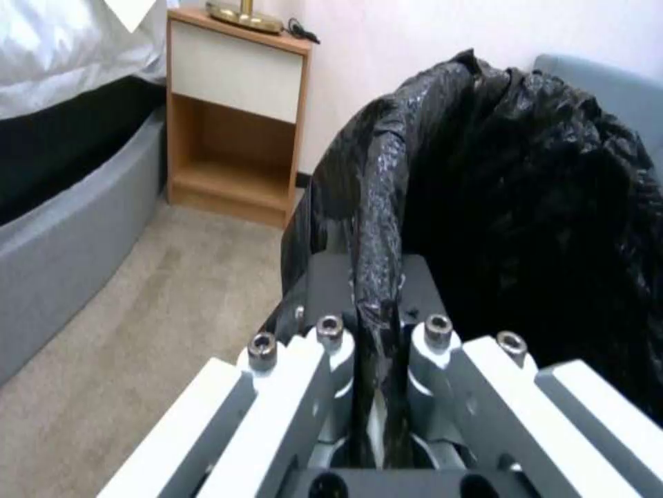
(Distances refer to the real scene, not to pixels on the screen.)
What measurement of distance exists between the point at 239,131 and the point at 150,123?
371 millimetres

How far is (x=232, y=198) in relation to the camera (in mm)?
1116

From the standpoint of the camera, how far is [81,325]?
0.693 m

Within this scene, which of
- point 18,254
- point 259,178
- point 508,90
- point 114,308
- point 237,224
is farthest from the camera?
point 259,178

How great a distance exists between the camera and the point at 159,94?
1.081 m

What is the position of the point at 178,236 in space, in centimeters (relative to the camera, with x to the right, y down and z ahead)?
(-44.8, -2.6, 98.9)

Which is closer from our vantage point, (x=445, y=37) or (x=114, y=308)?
(x=114, y=308)

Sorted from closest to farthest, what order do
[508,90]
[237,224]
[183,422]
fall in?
1. [183,422]
2. [508,90]
3. [237,224]

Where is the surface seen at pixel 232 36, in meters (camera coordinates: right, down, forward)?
(-0.274, -0.444, 0.937)

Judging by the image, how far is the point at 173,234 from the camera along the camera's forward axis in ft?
3.247

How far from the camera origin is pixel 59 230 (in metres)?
0.626

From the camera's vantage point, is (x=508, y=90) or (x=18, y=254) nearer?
(x=508, y=90)

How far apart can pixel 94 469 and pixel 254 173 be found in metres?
0.882

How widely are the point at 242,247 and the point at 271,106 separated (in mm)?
330

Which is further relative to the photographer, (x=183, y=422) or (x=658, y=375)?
(x=658, y=375)

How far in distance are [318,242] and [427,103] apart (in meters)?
0.060

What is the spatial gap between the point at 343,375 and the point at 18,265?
27.96 inches

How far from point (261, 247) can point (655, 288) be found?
0.950 metres

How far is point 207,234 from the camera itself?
40.71 inches

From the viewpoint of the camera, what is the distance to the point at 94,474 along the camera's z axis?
508 millimetres

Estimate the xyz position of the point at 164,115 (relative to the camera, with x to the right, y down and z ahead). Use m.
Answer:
(-0.541, -0.323, 1.089)

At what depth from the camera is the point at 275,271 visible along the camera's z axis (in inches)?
38.22

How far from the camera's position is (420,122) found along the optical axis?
0.419 ft
